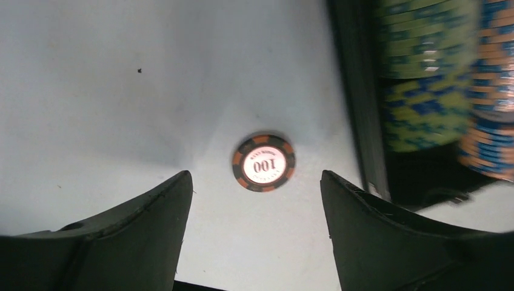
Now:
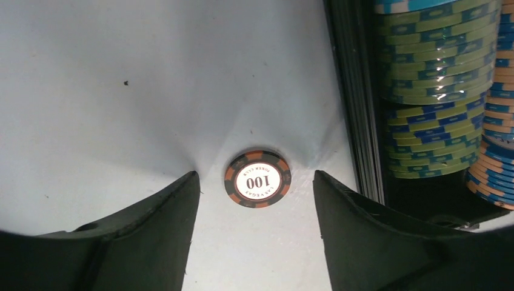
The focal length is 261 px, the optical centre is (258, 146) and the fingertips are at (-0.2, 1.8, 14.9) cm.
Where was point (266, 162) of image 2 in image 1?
[272, 145]
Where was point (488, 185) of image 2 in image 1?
[478, 157]
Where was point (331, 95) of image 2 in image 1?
[332, 79]
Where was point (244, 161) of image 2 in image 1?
[251, 145]
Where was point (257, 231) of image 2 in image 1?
[264, 216]
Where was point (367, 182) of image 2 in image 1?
[369, 163]
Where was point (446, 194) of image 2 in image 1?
[440, 169]
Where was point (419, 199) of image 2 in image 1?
[416, 175]
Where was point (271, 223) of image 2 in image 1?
[277, 207]
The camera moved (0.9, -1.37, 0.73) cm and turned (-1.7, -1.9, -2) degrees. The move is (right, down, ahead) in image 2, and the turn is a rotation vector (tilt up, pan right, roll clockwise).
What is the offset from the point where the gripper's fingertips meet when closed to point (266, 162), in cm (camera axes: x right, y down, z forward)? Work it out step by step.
Match in image 1: (272, 145)
Lens distortion: small
With the camera's turn undone = (272, 145) rotated by (1.7, 1.9, 2) degrees = (281, 138)
Disparity in y = 138 - 162 = -24 px
Pixels from centre = 138 - 146 = -8 px
Depth = (focal length * move down - pixels from centre * move ahead) / disparity = (261 * (-1.37) - (-8) * 0.73) / (-24) = (-357.57 - (-5.84)) / (-24) = -351.73 / (-24) = 14.7 cm
Right of the camera = (x - centre x) * depth / focal length = (266 - 258) * 14.7 / 261 = 0.5 cm
Down from the camera = (y - centre y) * depth / focal length = (162 - 146) * 14.7 / 261 = 0.9 cm
Offset = (right, down, depth) - fingertips = (0.5, 0.9, 14.7) - (-0.2, 1.8, 14.9) = (0.7, -0.9, -0.2) cm
Would closing now pinch that exact spot? maybe
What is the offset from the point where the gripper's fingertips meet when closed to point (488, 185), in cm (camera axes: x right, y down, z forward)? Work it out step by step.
Match in image 1: (478, 157)
Lens distortion: small
With the camera's turn undone = (478, 157) rotated by (1.7, 1.9, 2) degrees = (493, 157)
Disparity in y = 157 - 185 = -28 px
Pixels from centre = 157 - 146 = 11 px
Depth = (focal length * move down - pixels from centre * move ahead) / disparity = (261 * (-1.37) - 11 * 0.73) / (-28) = (-357.57 - 8.03) / (-28) = -365.6 / (-28) = 13.1 cm
Right of the camera: about 11.7 cm
Down from the camera: about 2.0 cm
Offset = (right, down, depth) - fingertips = (11.7, 2.0, 13.1) - (-0.2, 1.8, 14.9) = (11.9, 0.2, -1.8) cm
Would closing now pinch that exact spot? no
